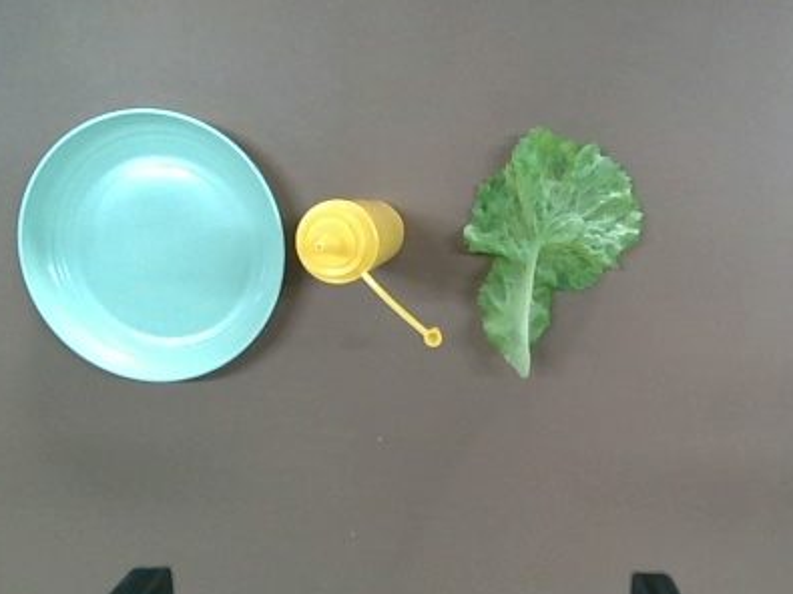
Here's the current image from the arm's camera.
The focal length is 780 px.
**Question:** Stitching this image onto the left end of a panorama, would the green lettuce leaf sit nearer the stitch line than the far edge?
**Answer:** Yes

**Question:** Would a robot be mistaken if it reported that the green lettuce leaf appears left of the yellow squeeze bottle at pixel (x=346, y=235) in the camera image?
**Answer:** Yes

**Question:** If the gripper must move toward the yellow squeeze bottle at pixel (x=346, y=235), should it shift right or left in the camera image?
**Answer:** Left

